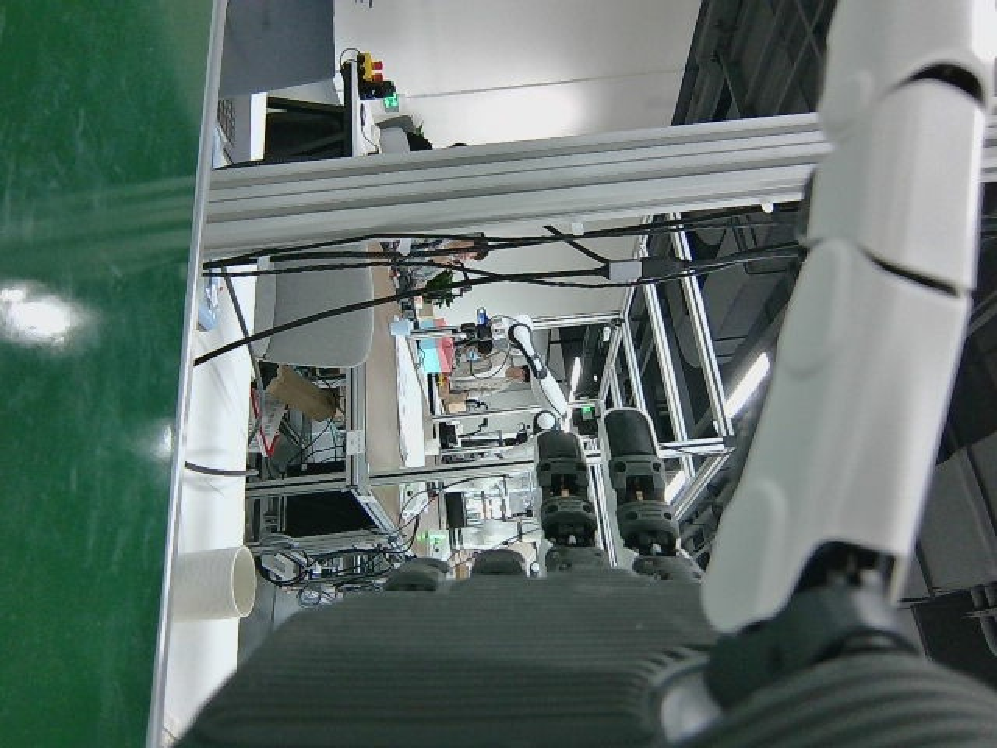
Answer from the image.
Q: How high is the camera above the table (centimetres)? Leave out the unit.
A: 13.0
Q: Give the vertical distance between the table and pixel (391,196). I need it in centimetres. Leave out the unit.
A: 7.7
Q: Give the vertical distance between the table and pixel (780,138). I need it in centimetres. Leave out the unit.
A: 36.6
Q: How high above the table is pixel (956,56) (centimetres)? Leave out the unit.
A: 19.3
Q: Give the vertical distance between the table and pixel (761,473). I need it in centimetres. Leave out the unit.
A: 15.8
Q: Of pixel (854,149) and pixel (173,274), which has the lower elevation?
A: pixel (173,274)
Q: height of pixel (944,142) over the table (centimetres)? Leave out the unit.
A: 18.4
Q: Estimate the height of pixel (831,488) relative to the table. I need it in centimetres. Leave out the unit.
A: 16.2
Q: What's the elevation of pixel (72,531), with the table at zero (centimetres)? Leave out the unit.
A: 0.0
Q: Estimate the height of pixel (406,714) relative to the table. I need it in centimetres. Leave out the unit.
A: 11.6
